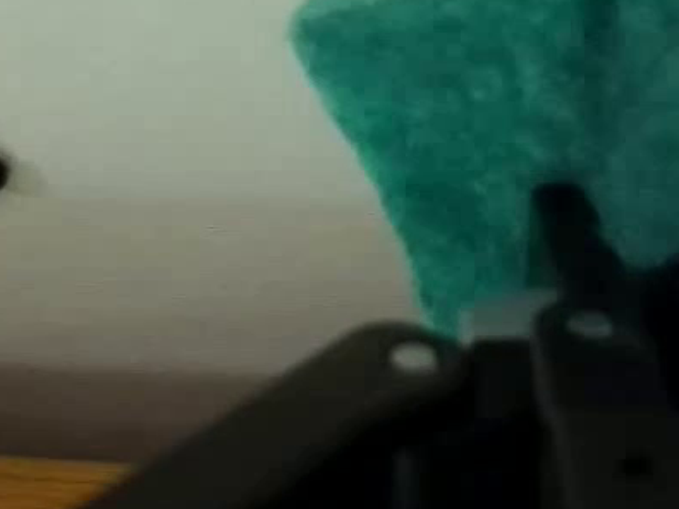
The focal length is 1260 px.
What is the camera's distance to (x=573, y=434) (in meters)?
0.103

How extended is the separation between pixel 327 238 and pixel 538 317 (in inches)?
9.36

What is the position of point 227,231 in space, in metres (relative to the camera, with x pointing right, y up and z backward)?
(-0.033, 0.007, -0.372)

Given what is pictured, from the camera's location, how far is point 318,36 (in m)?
0.153

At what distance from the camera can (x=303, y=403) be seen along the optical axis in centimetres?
11.5

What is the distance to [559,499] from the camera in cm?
9.6

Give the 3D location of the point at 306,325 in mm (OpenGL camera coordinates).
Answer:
(-10, -22, -403)

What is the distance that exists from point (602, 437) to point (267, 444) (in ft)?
0.092

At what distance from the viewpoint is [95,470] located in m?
0.331

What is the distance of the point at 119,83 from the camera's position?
33.0 centimetres

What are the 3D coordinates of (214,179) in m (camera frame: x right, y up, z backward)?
(-0.035, 0.021, -0.355)

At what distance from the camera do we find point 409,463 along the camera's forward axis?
118 millimetres

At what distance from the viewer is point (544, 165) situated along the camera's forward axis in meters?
0.157

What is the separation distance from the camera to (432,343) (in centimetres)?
12.4
